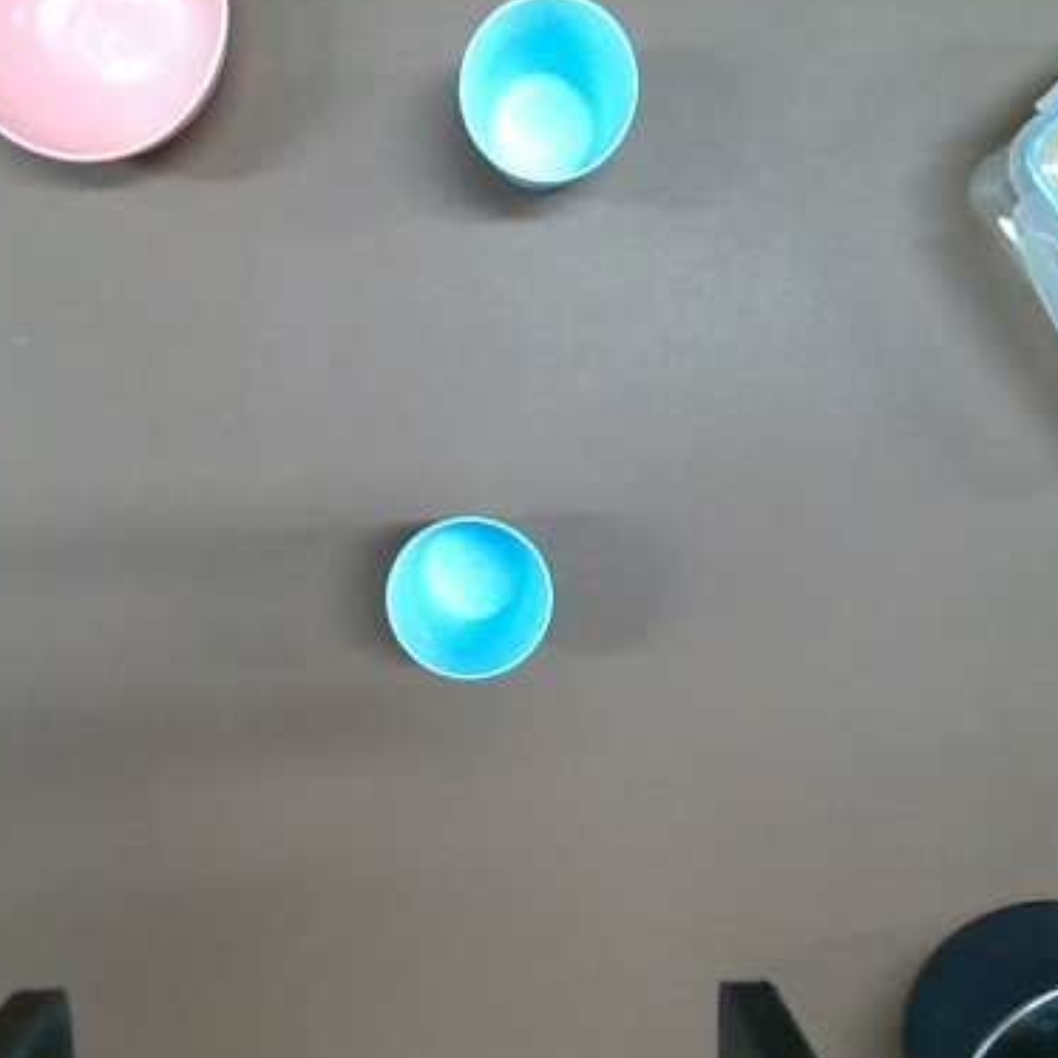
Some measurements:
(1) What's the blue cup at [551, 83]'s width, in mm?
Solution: The blue cup at [551, 83] is roughly 83 mm across.
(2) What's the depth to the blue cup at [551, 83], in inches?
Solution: The camera sees the blue cup at [551, 83] at a depth of 20.9 in.
